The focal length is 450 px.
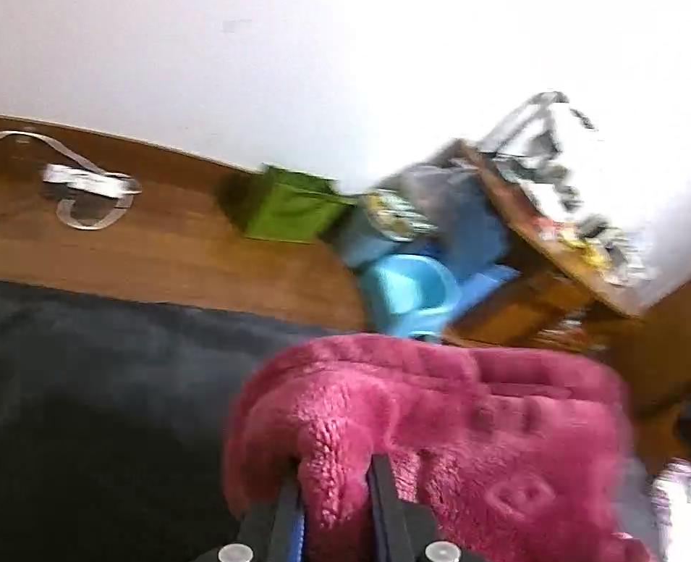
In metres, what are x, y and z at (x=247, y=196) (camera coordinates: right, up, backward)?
(-0.347, 0.307, -1.552)

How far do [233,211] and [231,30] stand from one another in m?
0.683

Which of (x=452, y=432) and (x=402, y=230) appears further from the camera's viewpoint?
(x=402, y=230)

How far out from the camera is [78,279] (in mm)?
1062

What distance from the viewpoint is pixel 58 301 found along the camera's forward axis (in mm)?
224

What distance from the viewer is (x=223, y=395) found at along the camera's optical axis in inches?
10.10

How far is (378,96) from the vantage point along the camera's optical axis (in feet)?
4.605

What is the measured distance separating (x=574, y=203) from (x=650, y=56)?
0.874 meters

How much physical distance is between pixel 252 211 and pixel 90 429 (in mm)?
1350

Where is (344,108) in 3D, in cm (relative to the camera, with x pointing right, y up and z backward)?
(-0.3, 57.9, -141.8)

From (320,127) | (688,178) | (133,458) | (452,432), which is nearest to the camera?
(452,432)

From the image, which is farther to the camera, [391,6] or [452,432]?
[391,6]

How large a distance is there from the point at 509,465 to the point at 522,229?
1450 millimetres

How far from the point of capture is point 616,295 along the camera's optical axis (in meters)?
2.070

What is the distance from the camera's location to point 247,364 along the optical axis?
0.280m

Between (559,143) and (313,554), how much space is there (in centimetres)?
200.6

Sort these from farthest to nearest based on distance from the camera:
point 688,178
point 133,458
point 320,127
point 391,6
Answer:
point 688,178 → point 320,127 → point 391,6 → point 133,458

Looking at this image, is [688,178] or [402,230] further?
[688,178]

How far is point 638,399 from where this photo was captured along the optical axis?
3.243 metres

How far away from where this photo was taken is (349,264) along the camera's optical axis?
5.846 feet

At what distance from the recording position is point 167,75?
1.144m

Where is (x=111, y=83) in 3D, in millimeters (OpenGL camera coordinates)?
(-672, 611, -1096)

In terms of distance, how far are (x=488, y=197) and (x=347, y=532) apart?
1611 mm
